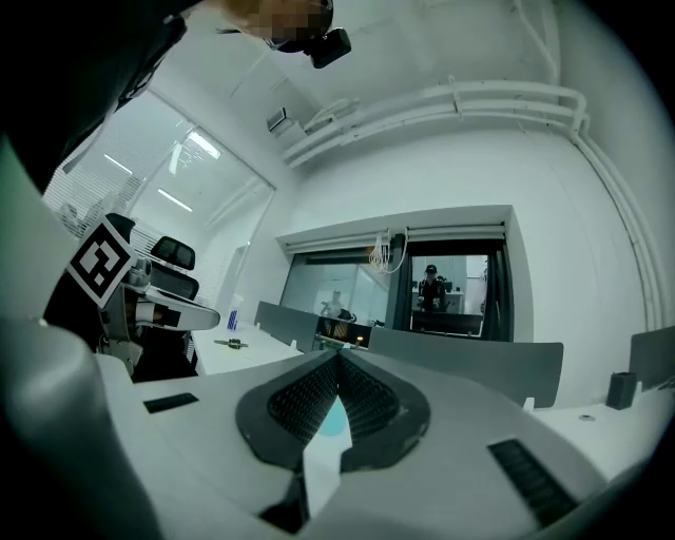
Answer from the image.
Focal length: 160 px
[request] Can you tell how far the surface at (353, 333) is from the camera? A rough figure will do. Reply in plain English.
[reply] 5 feet.
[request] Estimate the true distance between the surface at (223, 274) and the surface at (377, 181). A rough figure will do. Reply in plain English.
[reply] approx 6 feet
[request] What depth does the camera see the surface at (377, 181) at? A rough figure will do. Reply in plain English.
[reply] Roughly 4 feet.
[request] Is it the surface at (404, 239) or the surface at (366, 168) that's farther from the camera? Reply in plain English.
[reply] The surface at (366, 168) sits farther back.
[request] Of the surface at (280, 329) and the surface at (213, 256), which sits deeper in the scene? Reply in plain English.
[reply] I think the surface at (213, 256).
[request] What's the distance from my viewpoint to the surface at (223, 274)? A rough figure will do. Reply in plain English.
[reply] It's roughly 5 feet from the lens.
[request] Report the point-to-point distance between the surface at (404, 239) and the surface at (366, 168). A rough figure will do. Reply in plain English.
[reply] I'd say 3 feet.
